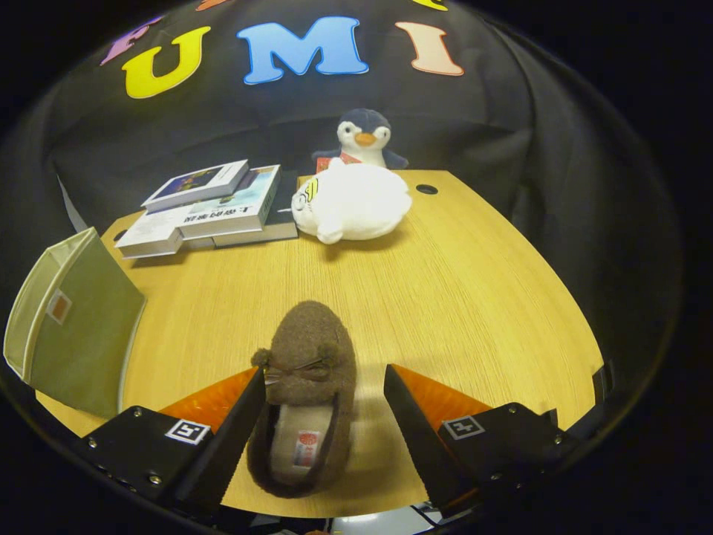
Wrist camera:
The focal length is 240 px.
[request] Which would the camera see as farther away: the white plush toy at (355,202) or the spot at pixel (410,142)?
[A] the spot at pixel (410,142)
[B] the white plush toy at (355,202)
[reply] A
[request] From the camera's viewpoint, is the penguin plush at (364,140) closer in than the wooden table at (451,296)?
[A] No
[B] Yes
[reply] A
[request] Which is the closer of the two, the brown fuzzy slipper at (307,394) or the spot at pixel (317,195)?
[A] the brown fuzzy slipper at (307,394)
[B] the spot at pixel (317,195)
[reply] A
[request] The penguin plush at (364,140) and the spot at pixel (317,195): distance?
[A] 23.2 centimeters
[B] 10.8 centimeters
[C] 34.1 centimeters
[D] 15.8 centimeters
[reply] D
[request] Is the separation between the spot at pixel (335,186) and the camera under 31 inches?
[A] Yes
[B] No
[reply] A
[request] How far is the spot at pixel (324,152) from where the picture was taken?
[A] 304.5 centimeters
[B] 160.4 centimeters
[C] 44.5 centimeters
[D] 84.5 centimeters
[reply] C
